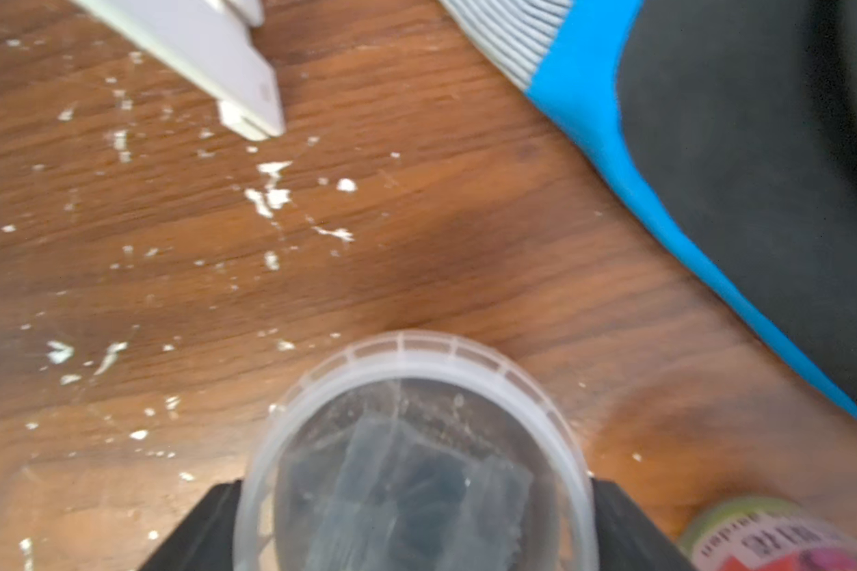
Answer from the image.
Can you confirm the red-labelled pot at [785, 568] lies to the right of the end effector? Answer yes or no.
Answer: yes
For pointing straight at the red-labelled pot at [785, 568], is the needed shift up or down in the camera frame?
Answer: down
